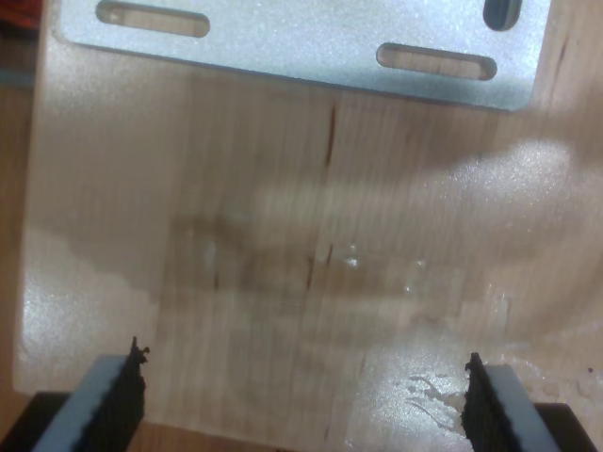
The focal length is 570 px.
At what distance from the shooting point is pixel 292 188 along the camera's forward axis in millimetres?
162

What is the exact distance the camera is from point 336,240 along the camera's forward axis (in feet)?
0.541

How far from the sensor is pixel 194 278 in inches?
6.69

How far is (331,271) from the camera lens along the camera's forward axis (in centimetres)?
16.7

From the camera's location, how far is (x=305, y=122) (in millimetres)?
158

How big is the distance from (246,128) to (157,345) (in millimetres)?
71

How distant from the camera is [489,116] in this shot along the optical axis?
0.507 ft

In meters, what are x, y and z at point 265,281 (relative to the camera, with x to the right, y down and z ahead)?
(-0.013, 0.017, 0.169)

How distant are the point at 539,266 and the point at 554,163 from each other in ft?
0.096

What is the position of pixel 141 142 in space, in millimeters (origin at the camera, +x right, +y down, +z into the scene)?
(-47, -23, 162)

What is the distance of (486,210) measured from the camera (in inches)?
6.31

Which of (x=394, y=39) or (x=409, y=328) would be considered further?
(x=409, y=328)

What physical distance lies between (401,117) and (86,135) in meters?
0.088

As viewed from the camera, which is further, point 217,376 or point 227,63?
point 217,376

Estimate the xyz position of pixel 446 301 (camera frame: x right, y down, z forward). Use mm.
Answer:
(40, 23, 167)

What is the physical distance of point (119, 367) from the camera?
0.374ft

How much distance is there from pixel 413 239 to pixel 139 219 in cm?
7.9

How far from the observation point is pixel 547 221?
16.0 cm

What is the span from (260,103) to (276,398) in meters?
0.089

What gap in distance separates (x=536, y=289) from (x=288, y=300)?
0.071m
